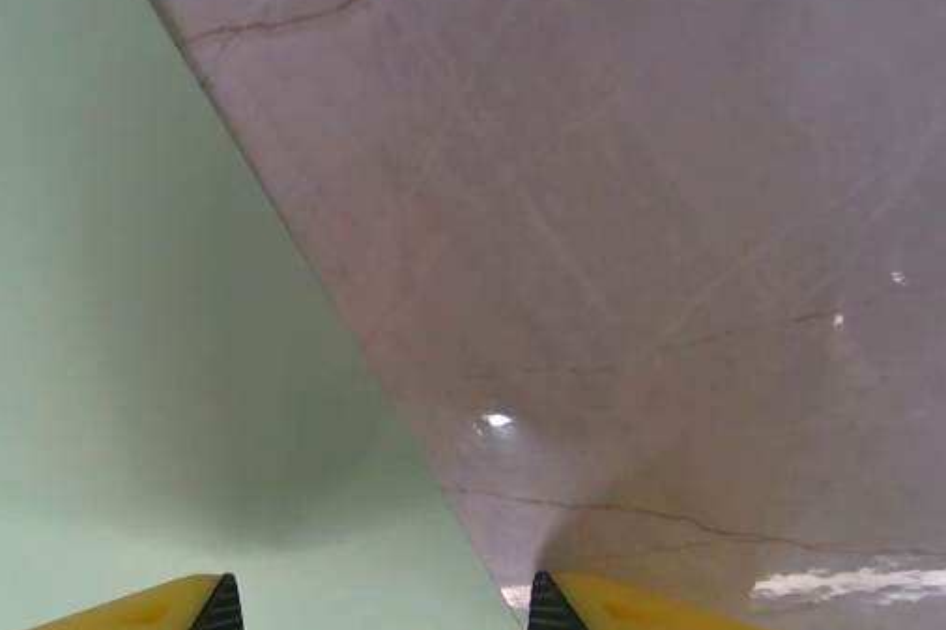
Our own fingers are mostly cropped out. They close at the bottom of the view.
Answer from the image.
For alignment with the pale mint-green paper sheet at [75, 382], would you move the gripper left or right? Left.
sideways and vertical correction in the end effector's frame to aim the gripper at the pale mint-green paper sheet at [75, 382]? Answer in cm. 4.1cm to the left / 2.4cm up.
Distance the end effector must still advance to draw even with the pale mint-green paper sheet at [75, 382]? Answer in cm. About 1.7cm.
